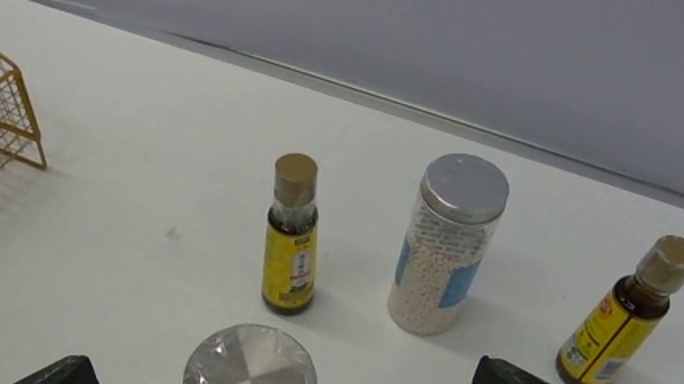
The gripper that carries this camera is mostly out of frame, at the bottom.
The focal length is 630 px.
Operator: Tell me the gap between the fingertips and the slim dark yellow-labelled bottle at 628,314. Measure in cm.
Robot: 35.4 cm.
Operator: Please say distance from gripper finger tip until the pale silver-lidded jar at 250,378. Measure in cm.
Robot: I estimate 17.6 cm.
